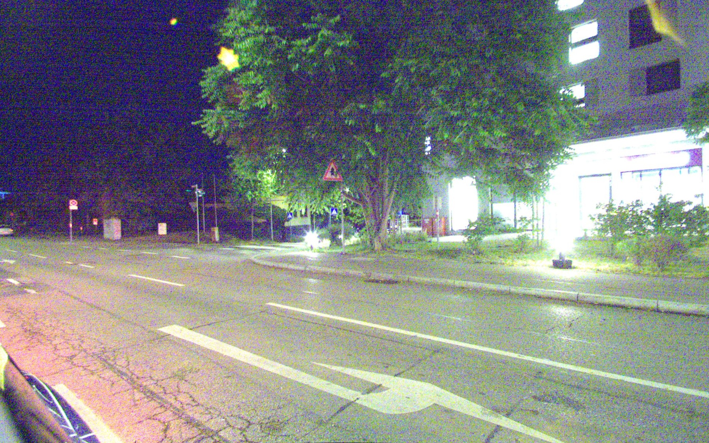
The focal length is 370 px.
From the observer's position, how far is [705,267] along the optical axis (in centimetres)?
814

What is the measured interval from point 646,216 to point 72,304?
13.3 m

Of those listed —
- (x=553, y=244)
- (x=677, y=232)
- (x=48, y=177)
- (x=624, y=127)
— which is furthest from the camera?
(x=48, y=177)

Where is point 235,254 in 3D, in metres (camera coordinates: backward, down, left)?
(-18.11, 1.63, 5.57)

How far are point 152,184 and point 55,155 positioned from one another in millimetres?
15257

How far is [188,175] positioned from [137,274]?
75.5 ft

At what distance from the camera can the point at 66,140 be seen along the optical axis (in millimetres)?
37891

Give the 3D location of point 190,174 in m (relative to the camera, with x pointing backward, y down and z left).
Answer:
(-31.88, -3.82, 13.72)

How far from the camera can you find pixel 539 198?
1018 cm

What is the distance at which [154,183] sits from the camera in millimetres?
29397

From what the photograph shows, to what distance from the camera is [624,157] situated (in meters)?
17.3

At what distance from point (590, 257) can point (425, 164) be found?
16.8 ft

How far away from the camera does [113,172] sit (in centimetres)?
2863

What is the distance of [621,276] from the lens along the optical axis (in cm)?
739

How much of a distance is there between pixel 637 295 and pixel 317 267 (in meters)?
7.01

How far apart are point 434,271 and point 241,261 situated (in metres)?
7.87

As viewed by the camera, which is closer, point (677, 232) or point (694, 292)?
point (694, 292)

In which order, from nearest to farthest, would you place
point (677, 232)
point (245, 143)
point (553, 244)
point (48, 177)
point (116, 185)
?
point (677, 232), point (245, 143), point (553, 244), point (116, 185), point (48, 177)

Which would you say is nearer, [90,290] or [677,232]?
[90,290]

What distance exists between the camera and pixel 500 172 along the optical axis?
10.7m

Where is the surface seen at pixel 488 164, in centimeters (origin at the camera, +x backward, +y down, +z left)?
(-1112, -164, -420)

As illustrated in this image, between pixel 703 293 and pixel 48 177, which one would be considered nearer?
pixel 703 293

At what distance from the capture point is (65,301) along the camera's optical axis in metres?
6.91
